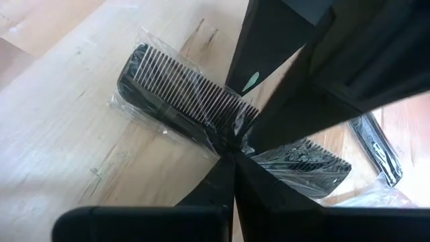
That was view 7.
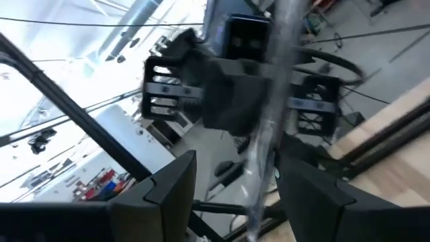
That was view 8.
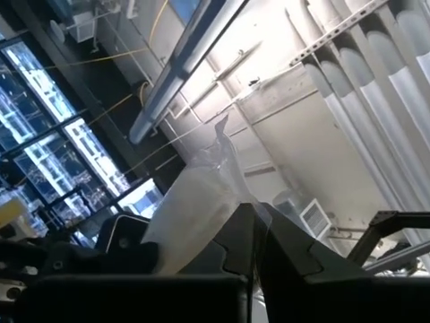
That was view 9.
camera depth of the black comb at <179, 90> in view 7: 0.098m
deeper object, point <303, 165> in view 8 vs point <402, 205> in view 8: point <402, 205> in view 8
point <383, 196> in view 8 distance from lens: 0.453m
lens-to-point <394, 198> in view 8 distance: 0.436m
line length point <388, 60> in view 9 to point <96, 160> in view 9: 3.907m
